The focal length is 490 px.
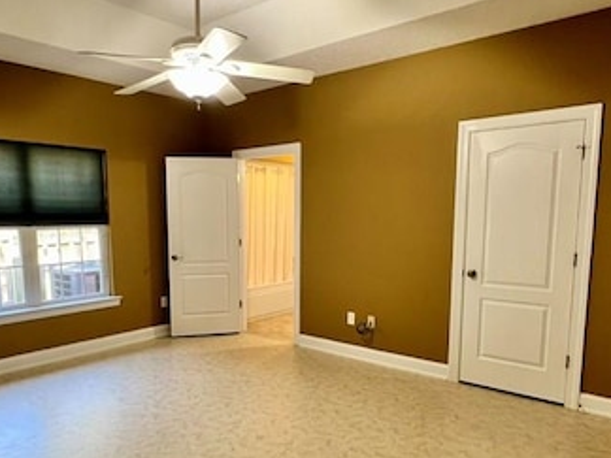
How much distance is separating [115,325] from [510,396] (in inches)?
141

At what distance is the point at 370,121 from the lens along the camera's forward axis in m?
4.42

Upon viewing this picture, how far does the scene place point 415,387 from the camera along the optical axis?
12.5 ft

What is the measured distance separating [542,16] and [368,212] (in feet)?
6.05

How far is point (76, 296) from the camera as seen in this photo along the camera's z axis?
180 inches

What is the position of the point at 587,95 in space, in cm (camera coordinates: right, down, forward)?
(179, -84, 344)

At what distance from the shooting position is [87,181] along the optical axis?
15.1 feet

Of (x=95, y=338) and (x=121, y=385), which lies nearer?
(x=121, y=385)

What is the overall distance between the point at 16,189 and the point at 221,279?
2.21 meters

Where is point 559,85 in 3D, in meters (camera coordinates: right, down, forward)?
(1.66, -0.93, 3.55)

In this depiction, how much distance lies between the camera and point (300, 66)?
437 cm

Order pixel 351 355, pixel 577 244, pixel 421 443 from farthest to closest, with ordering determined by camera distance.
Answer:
1. pixel 351 355
2. pixel 577 244
3. pixel 421 443

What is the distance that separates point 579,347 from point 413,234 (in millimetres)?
1428

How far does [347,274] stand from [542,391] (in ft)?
5.90

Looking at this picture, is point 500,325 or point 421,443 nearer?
point 421,443

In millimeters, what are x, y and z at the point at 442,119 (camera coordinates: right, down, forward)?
(1038, -827, 4034)

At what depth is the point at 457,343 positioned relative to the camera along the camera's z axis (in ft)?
12.9

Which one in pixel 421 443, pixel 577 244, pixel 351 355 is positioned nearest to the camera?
pixel 421 443

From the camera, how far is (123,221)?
4843 mm

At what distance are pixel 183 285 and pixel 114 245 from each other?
0.85m

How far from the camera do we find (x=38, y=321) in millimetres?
4153

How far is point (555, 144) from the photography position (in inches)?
140

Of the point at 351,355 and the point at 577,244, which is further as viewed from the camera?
the point at 351,355
